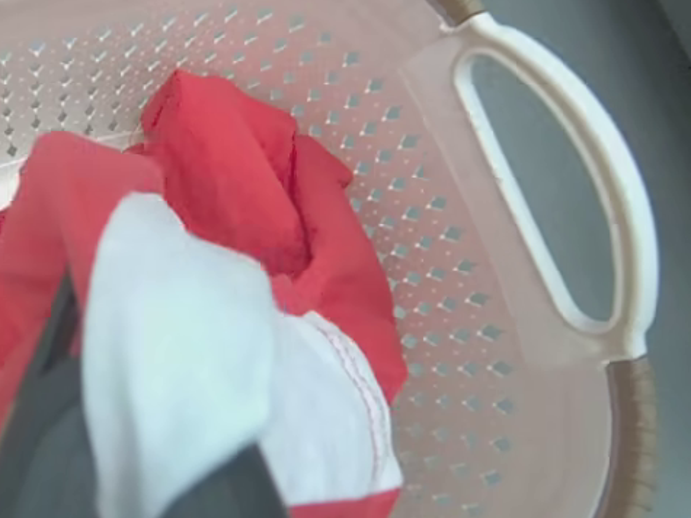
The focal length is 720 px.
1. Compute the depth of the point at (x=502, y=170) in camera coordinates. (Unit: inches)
The camera is 10.5 inches from the point at (x=502, y=170).
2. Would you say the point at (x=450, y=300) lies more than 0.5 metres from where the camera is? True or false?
False.
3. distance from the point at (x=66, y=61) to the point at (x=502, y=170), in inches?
6.3 inches
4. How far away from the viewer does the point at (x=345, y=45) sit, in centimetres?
27.9 centimetres from the camera.
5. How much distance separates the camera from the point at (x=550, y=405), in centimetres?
26.9 centimetres or so.
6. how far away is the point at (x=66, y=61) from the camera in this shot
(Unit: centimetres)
Depth: 24.1 centimetres.
